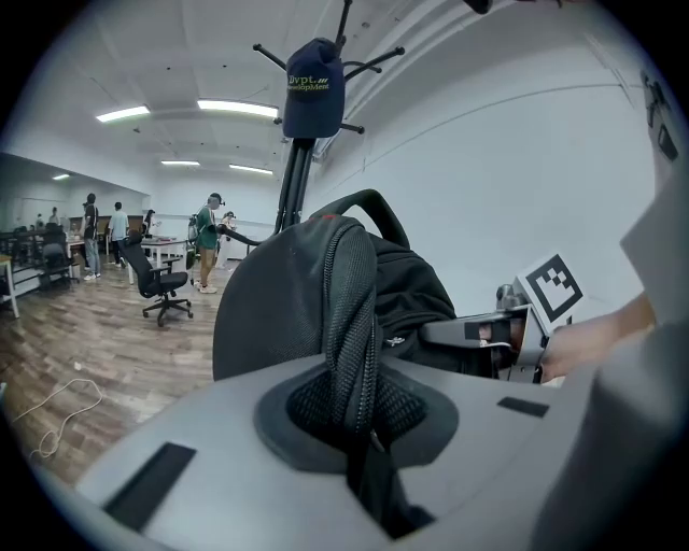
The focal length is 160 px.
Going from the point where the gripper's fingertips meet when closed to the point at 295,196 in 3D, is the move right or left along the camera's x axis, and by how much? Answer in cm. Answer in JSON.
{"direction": "left", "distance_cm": 11.3}

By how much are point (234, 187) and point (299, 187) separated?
545.6 cm

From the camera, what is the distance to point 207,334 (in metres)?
1.25

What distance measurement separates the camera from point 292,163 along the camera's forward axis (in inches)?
11.39

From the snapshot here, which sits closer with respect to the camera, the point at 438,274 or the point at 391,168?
the point at 438,274

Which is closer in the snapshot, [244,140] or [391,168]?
[391,168]

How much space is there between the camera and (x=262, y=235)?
4679 mm

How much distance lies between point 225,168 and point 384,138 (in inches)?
188.82

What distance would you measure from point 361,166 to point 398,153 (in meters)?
0.75

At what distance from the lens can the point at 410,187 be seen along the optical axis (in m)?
1.22

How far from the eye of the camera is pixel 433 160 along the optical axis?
99.8cm

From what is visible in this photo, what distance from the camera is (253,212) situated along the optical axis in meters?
4.39

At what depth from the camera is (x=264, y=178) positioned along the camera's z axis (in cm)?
424.6

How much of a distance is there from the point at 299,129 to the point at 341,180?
256.6cm

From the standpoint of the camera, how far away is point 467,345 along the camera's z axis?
143mm

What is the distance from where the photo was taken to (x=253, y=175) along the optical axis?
13.406 ft

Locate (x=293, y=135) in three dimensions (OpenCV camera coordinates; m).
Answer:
(-0.107, -0.282, 0.258)

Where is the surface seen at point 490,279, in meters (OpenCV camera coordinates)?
(0.769, 0.024, 0.705)

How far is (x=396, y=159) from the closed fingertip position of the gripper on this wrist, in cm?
177.4

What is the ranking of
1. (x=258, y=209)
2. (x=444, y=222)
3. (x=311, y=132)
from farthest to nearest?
(x=258, y=209), (x=444, y=222), (x=311, y=132)

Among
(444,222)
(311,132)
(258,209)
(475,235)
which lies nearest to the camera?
(311,132)

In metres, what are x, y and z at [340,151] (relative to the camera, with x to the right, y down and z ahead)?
(-0.113, -2.295, 2.584)

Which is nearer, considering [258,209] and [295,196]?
[295,196]

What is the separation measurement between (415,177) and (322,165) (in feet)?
9.94

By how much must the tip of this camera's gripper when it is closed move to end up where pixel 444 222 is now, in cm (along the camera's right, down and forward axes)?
(64.1, -40.6, 85.4)

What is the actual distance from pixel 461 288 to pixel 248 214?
5.41 meters
